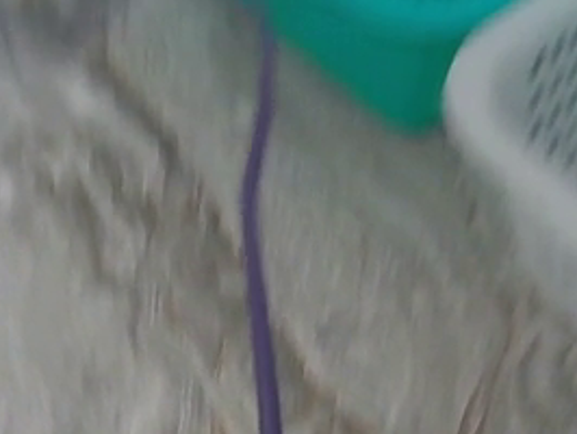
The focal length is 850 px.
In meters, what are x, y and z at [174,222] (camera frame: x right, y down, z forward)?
(-0.049, 0.002, 0.365)

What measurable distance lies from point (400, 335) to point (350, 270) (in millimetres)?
35

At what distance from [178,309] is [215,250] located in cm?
3.1

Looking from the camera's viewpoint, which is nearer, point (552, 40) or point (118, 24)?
point (552, 40)

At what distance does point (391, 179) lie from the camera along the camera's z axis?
377 mm

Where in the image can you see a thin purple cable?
[259, 291]

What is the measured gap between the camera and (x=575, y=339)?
12.93 inches

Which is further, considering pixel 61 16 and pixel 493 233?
pixel 61 16

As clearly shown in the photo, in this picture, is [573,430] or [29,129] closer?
[573,430]

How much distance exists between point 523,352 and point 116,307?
0.161m

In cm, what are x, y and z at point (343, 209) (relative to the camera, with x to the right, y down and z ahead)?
(2.4, -0.3, 36.8)

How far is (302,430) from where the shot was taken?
0.310m

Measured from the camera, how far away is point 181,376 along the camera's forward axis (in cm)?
32.2

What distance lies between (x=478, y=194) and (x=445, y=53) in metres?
0.075

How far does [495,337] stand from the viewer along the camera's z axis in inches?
12.98

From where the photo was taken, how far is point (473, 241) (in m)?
0.356

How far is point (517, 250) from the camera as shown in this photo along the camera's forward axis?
353mm

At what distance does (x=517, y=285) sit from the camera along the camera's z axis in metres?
0.343
